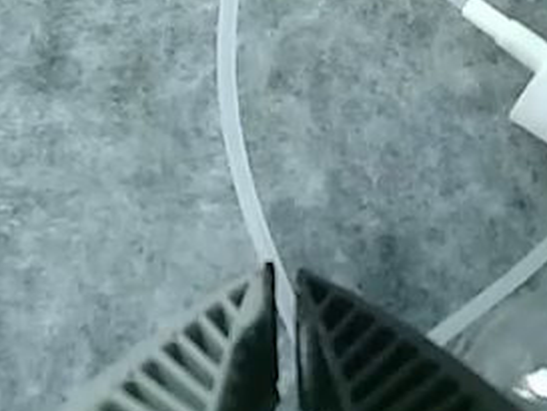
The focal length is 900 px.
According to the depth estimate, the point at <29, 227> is 17.4 centimetres from the camera.
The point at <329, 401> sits 11.6 centimetres from the camera.
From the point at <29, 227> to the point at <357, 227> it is 6.1 centimetres.
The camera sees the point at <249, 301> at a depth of 13.1 centimetres.
